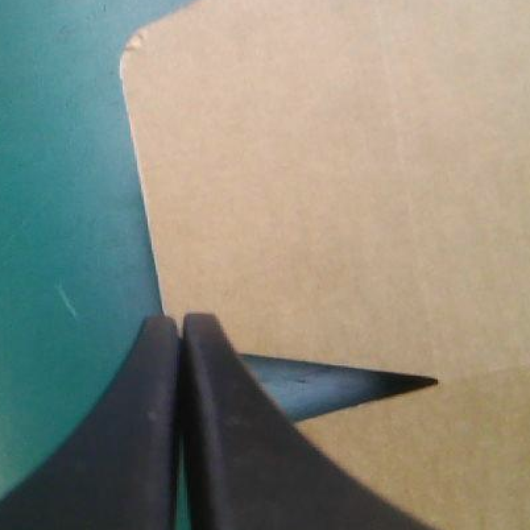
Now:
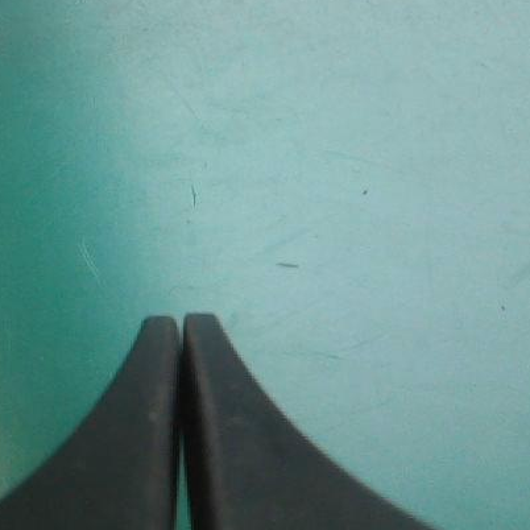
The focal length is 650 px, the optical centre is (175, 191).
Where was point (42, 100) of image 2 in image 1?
[15, 147]
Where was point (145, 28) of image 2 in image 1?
[111, 71]
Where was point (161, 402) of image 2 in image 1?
on the gripper
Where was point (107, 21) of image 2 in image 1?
[74, 66]
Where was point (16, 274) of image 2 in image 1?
out of view
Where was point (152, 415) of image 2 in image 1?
on the gripper
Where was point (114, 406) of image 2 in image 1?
on the gripper
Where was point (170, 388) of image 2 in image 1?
on the gripper
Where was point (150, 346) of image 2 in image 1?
on the gripper
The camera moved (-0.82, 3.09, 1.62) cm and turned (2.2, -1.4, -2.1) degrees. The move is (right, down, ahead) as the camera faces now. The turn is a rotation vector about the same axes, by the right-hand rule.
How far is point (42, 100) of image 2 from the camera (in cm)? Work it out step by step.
In image 1: (15, 147)
Lens distortion: small
Without the rotation = (15, 147) rotated by (-2.2, 1.4, 2.1) degrees = (33, 167)
Shift in y = 167 − 100 = 67 px
Pixels from centre = 167 − 191 = -24 px
Depth = (focal length × move down − pixels from centre × move ahead) / shift = (650 × 3.09 − (-24) × 1.62) / 67 = (2008.5 − (-38.88)) / 67 = 2047.38 / 67 = 30.6 cm
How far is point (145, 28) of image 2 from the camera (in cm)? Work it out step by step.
In image 1: (111, 71)
Lens distortion: small
Without the rotation = (111, 71) rotated by (-2.2, 1.4, 2.1) degrees = (131, 95)
Shift in y = 95 − 28 = 67 px
Pixels from centre = 95 − 191 = -96 px
Depth = (focal length × move down − pixels from centre × move ahead) / shift = (650 × 3.09 − (-96) × 1.62) / 67 = (2008.5 − (-155.52)) / 67 = 2164.02 / 67 = 32.3 cm
